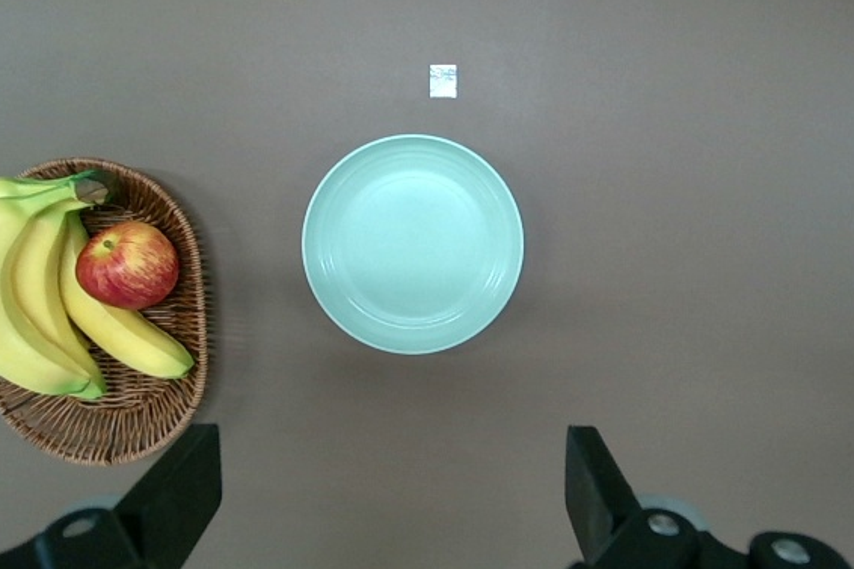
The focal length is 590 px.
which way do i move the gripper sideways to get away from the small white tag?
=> left
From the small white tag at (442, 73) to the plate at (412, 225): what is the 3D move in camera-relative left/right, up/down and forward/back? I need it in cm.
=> left: 2.8 cm, down: 14.0 cm and forward: 0.7 cm
